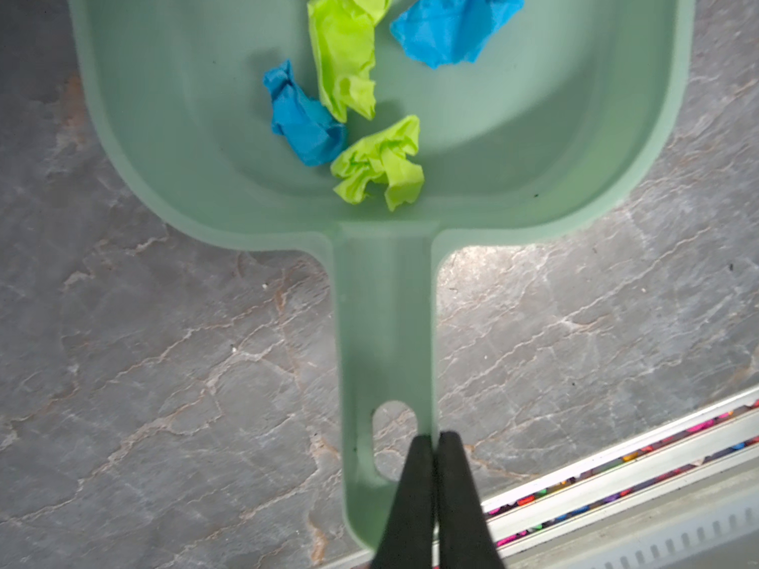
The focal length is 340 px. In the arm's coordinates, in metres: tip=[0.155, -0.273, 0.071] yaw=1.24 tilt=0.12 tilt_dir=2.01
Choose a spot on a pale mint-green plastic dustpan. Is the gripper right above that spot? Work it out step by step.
Pale mint-green plastic dustpan: at (548, 123)
Going straight down, the gripper lands at: (411, 328)
Error right in the picture ≈ 0.045 m
Error up in the picture ≈ 0.080 m
Picture right, in the arm's axes = (cos(yaw), sin(yaw)) = (cos(1.24), sin(1.24)) = (0.325, 0.946)
Picture up, in the arm's axes = (-sin(yaw), cos(yaw)) = (-0.946, 0.325)
Move = error right · picture right + error up · picture up = 0.045 · (0.325, 0.946) + 0.080 · (-0.946, 0.325) = (-0.061, 0.069) m
Target = tip + move = (0.155, -0.273) + (-0.061, 0.069) = (0.094, -0.204) m
Length of the move = √((-0.061)² + 0.069²) = 0.092 m
Lined up (within 0.02 m)? 0.092 ≥ 0.02, so no
